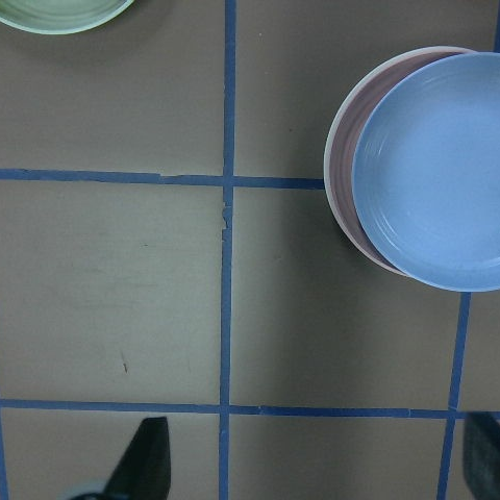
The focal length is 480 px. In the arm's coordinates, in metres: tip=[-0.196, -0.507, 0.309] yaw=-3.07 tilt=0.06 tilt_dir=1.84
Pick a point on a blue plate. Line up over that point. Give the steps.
Blue plate: pixel (477, 156)
Going straight down, the gripper lands at: (286, 254)
Error right in the image ≈ 0.168 m
Error up in the image ≈ 0.089 m
Image right, in the arm's axes = (cos(yaw), sin(yaw)) = (cos(-3.07), sin(-3.07)) = (-0.997, -0.072)
Image up, in the arm's axes = (-sin(yaw), cos(yaw)) = (0.072, -0.997)
Move = error right × image right + error up × image up = 0.168 × (-0.997, -0.072) + 0.089 × (0.072, -0.997) = (-0.161, -0.101) m
Target = tip + move = (-0.196, -0.507) + (-0.161, -0.101) = (-0.357, -0.608) m
Distance to move = √((-0.161)² + (-0.101)²) = 0.190 m
Lined up before moving (within 0.02 m)? 0.190 ≥ 0.02, so no
